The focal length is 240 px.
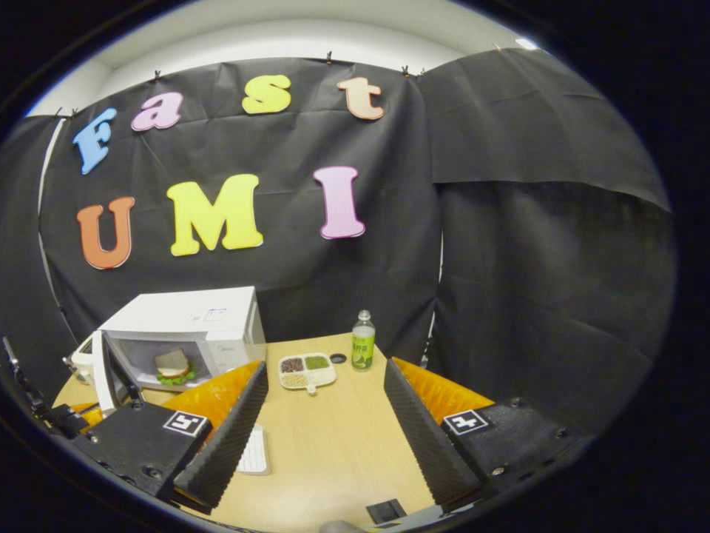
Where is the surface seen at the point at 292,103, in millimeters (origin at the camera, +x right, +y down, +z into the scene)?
(-210, -737, 698)

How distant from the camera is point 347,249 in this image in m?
0.900

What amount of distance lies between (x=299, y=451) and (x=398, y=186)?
1.019m

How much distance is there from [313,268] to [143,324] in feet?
2.016

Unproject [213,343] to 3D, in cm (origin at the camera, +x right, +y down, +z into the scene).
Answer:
(-27.1, 17.3, 37.7)

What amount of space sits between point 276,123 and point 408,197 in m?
0.619

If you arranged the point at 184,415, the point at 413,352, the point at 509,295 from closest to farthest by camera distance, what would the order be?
the point at 184,415 < the point at 509,295 < the point at 413,352

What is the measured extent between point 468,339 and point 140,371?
3.929 ft

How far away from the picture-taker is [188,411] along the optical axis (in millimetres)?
62

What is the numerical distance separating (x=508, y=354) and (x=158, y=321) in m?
1.097

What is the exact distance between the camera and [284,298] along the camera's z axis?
86.3cm

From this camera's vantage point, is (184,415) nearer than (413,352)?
Yes

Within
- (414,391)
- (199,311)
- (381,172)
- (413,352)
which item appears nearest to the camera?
(414,391)

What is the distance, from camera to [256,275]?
809mm

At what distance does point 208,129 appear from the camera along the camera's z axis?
2.026 ft

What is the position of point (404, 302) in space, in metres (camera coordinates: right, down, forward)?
(0.222, 0.178, 1.027)

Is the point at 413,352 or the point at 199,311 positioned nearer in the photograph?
the point at 199,311

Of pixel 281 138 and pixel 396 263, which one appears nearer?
pixel 281 138

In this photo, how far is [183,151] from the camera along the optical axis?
1.980 ft

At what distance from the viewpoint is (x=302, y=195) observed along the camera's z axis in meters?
0.805

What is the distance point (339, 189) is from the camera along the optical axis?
0.832 metres

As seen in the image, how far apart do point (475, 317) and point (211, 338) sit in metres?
0.902

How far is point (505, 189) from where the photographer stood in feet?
2.087
